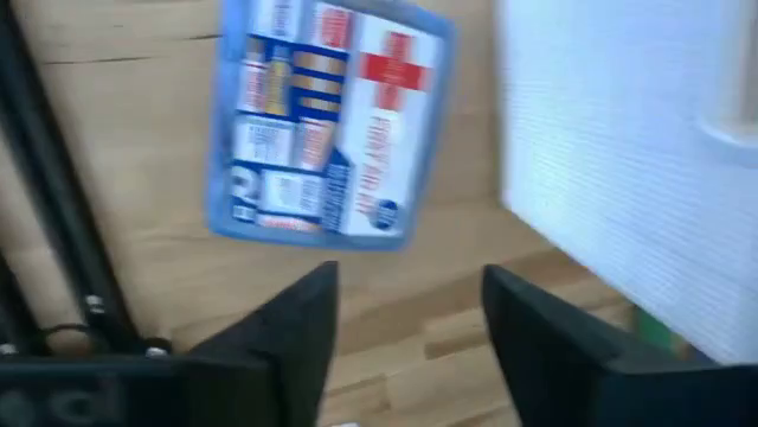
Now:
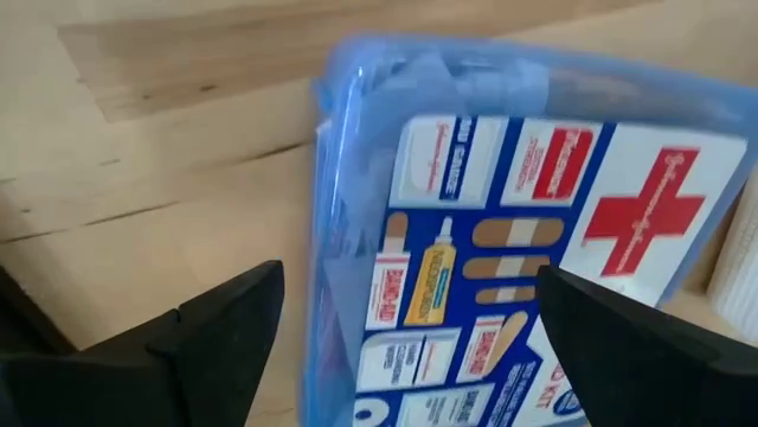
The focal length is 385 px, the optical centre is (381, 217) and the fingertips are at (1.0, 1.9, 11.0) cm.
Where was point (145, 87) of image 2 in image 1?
out of view
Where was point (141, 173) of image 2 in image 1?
[133, 36]
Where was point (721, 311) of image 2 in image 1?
[510, 199]
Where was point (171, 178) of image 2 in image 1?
[148, 42]
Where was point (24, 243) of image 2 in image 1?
[56, 66]
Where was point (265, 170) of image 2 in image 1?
[198, 47]
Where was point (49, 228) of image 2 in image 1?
[72, 59]
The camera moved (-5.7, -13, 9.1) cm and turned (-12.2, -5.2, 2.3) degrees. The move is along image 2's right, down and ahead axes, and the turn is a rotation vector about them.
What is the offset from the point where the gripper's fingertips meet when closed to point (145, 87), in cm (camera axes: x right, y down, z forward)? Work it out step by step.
Same point in image 1: out of view, so can't triangulate
Depth: about 10.2 cm
Right of the camera = (x - centre x) * depth / focal length = (145 - 381) * 10.2 / 385 = -6.3 cm
Down from the camera = (y - centre y) * depth / focal length = (87 - 217) * 10.2 / 385 = -3.4 cm
From the fingertips = (right, down, depth) - fingertips = (-6.3, -3.4, 10.2) - (1.0, 1.9, 11.0) = (-7.3, -5.3, -0.8) cm
Between the fingers? no
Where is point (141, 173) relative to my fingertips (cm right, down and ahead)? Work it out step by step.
Same point in image 1: (133, 36)
Lens distortion: small
Without the rotation = (133, 36) rotated by (12.2, 5.2, -2.3) degrees = (143, -51)
Shift in y = -51 - 173 = -224 px
Pixels from centre = -51 - 217 = -268 px
Depth = (focal length * move down - pixels from centre * move ahead) / shift = (385 * (-13) - (-268) * 9.1) / (-224) = (-5005 - (-2438.8)) / (-224) = -2566.2 / (-224) = 11.5 cm
Right of the camera = (x - centre x) * depth / focal length = (141 - 381) * 11.5 / 385 = -7.2 cm
Down from the camera = (y - centre y) * depth / focal length = (173 - 217) * 11.5 / 385 = -1.3 cm
From the fingertips = (right, down, depth) - fingertips = (-7.2, -1.3, 11.5) - (1.0, 1.9, 11.0) = (-8.2, -3.2, 0.5) cm
Between the fingers? no
